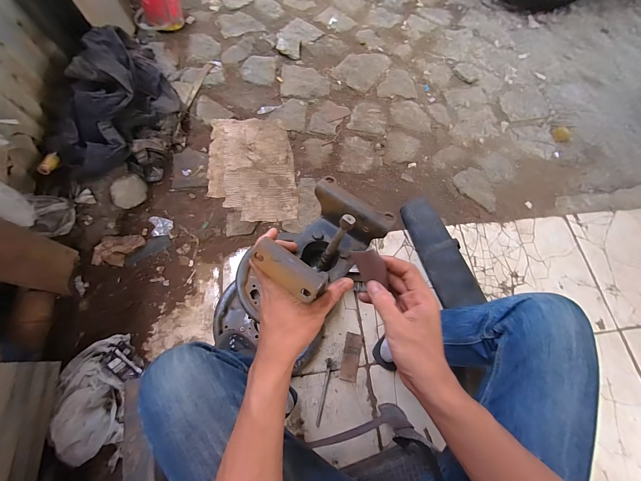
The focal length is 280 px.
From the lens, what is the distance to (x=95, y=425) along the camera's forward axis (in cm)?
68.0

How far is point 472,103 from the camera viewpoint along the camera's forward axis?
1.176 metres

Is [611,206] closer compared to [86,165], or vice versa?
[86,165]

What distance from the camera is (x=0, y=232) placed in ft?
1.843

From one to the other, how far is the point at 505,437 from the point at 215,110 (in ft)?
3.948

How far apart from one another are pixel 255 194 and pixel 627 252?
1.316 m

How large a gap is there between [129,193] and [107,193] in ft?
0.175

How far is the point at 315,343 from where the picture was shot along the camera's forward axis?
0.786 meters

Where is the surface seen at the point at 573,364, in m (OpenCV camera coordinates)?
(0.346, 0.170, 0.380)

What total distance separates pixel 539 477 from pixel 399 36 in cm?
160.6

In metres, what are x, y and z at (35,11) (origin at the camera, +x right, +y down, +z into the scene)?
(-0.827, -0.667, 0.808)

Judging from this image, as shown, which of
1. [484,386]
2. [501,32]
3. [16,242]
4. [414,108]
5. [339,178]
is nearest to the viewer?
[484,386]

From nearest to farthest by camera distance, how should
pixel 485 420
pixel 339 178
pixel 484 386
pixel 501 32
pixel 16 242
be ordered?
pixel 485 420
pixel 484 386
pixel 16 242
pixel 339 178
pixel 501 32

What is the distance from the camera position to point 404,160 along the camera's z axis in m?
1.060

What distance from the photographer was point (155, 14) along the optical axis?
109.3 cm

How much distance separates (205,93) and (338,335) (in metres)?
1.025

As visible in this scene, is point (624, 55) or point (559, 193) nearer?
point (559, 193)

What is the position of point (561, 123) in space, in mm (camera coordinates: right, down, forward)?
(1029, -498, 1186)

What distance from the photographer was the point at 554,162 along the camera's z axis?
1.097 m

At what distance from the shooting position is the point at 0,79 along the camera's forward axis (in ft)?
2.286

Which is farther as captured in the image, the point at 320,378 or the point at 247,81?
the point at 247,81

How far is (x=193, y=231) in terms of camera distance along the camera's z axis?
2.938ft

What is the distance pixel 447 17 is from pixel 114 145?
1.586 m
